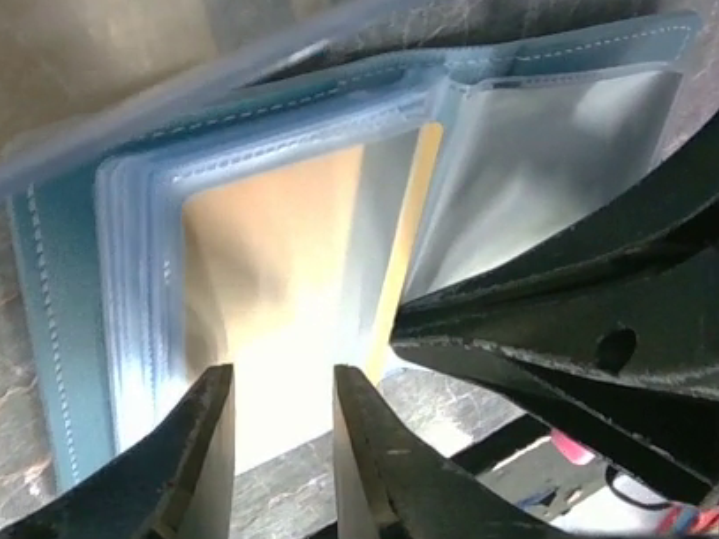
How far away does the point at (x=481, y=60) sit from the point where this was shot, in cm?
I'd say 15.9 cm.
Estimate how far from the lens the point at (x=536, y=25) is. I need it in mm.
Approximately 164 mm.
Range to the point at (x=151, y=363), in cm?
I'd estimate 15.0 cm.
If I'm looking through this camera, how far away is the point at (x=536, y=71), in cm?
Looks like 17.0 cm.
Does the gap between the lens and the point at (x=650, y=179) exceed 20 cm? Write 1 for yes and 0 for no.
0
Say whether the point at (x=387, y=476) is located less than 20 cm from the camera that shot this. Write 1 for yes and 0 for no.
1
